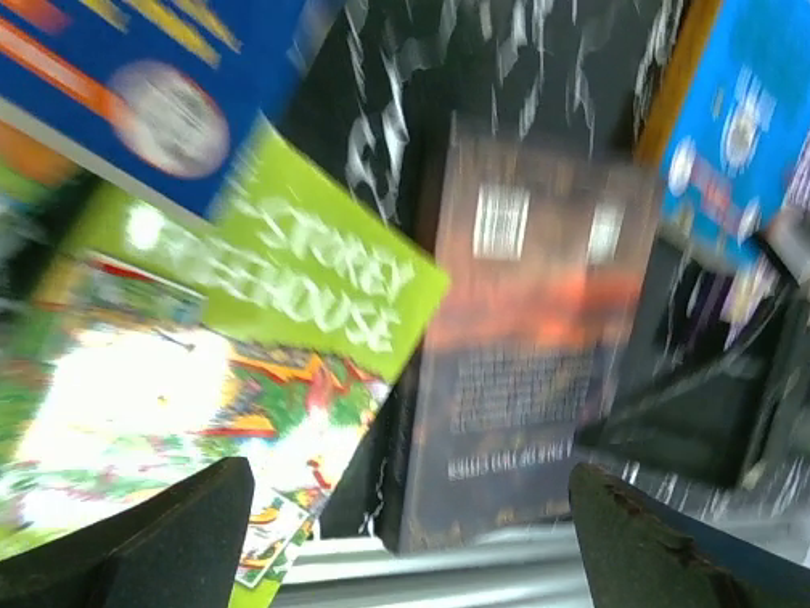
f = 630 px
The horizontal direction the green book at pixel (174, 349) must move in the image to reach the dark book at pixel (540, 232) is right.
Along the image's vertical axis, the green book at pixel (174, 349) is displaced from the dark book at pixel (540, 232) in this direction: down.
